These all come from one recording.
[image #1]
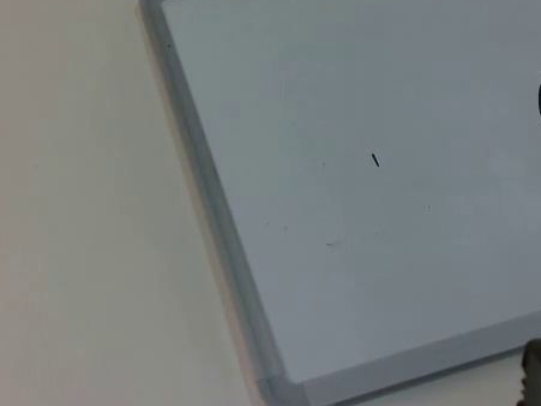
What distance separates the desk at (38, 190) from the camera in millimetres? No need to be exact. 495 mm
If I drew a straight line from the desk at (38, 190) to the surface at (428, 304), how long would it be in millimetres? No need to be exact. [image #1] 264 mm
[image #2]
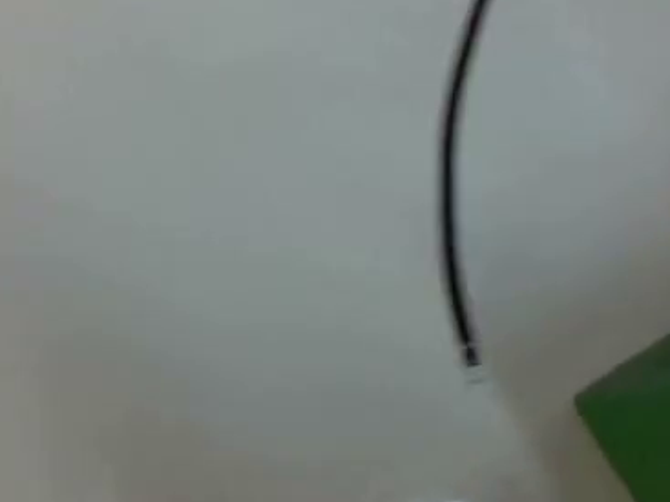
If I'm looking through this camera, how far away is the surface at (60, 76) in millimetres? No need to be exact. 156 mm
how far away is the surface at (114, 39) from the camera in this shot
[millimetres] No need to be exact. 159 mm
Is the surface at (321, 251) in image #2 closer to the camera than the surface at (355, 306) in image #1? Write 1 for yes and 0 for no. 1
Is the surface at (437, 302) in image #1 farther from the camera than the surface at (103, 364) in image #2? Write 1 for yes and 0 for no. 1
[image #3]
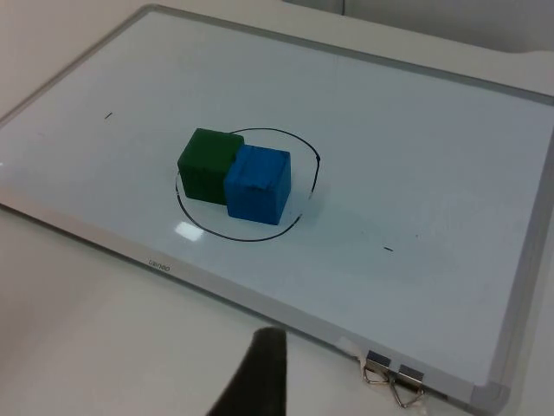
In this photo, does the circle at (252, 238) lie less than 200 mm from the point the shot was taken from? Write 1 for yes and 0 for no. 0
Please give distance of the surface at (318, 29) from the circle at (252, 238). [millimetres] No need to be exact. 374 mm
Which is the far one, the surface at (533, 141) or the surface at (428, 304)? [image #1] The surface at (533, 141)
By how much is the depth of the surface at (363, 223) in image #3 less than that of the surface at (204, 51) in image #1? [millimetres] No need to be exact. 95 mm
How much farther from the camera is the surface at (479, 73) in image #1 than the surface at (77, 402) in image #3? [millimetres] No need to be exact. 166 mm
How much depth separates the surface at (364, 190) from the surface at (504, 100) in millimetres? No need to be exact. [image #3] 81 mm
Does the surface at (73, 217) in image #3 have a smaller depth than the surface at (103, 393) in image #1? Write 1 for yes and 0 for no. 0
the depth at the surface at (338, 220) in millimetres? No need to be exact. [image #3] 488 mm
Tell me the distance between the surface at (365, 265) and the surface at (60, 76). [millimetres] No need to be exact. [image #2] 50 mm
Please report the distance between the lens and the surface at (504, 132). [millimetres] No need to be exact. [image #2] 165 mm
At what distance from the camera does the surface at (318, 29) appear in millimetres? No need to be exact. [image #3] 718 mm
